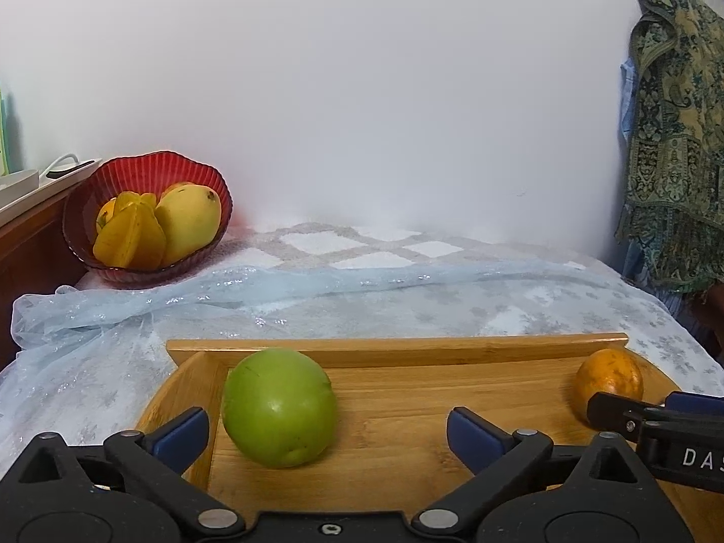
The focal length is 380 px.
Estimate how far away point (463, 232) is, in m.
0.604
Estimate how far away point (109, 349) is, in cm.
27.4
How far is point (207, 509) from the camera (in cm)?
6.2
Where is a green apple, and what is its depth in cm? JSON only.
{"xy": [279, 407], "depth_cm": 16.2}
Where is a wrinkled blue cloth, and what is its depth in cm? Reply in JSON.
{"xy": [80, 324], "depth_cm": 28.5}
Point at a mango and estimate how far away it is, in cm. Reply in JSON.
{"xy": [189, 223], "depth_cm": 37.6}
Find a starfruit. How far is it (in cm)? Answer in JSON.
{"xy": [131, 240], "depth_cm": 34.0}
